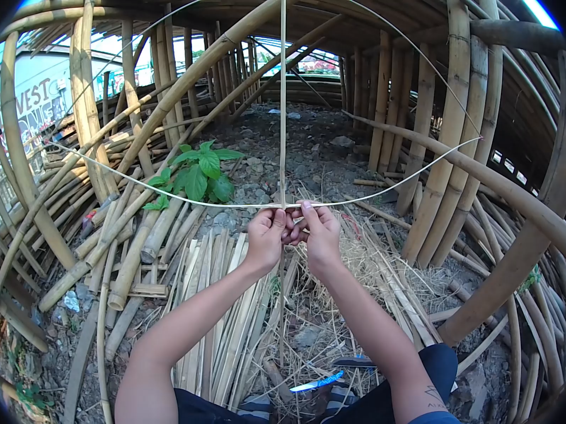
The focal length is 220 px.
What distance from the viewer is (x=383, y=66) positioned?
117.1 cm

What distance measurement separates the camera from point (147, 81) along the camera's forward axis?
6442 mm

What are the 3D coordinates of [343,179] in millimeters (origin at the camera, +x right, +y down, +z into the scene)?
(442, -237, 1542)

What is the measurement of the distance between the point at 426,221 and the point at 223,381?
0.96 meters

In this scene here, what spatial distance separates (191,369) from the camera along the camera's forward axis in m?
0.51

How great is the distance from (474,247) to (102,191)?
2.36 metres

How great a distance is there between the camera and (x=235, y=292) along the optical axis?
319 millimetres

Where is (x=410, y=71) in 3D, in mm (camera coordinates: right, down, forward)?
(940, -1042, 1154)

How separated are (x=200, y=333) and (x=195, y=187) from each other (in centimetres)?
93.5

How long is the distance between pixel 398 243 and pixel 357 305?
2.893ft

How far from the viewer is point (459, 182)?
24.62 inches

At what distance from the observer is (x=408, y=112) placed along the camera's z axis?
1314mm

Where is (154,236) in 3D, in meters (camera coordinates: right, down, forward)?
(-0.560, 0.104, 0.830)

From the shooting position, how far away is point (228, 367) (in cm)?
55.9

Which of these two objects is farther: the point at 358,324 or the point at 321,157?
the point at 321,157

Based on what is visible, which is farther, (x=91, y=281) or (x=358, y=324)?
(x=91, y=281)

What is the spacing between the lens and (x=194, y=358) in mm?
547

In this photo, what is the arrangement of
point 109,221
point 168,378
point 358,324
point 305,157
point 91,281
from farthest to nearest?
point 305,157 → point 109,221 → point 91,281 → point 358,324 → point 168,378

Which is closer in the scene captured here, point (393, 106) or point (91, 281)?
point (91, 281)

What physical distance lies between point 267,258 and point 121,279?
0.70 m

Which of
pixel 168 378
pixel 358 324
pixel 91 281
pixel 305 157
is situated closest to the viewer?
pixel 168 378

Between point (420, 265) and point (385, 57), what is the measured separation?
1364mm

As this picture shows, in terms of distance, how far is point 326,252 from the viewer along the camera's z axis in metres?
0.32
